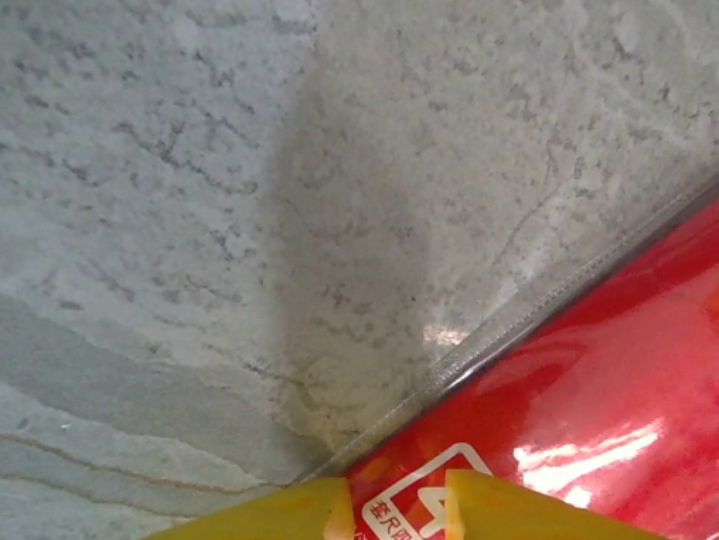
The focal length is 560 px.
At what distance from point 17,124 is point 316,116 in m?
0.034

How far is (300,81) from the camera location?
70 mm

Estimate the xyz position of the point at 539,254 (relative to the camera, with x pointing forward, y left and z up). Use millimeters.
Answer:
(91, -30, 3)

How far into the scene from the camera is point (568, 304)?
9.7cm

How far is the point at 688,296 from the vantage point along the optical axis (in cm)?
9.8

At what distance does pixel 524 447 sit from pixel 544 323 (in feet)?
0.073

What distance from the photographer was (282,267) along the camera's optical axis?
0.253 feet

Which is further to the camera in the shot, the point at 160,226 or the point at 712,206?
the point at 712,206

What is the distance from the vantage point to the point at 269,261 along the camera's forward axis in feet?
0.250

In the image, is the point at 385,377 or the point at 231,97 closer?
the point at 231,97

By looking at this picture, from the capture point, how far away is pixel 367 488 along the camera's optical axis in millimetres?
93

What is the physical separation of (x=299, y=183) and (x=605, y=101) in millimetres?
49

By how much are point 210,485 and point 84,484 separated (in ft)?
0.058

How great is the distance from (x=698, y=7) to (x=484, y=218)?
0.046 meters

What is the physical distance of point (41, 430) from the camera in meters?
0.074

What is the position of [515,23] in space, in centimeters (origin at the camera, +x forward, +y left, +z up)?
(7.6, -2.1, 3.3)

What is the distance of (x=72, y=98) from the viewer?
0.063 metres

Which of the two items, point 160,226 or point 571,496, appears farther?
point 571,496

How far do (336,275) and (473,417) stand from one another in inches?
1.41

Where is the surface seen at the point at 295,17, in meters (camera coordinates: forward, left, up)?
(0.067, 0.008, 0.030)

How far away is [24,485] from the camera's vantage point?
0.076 metres
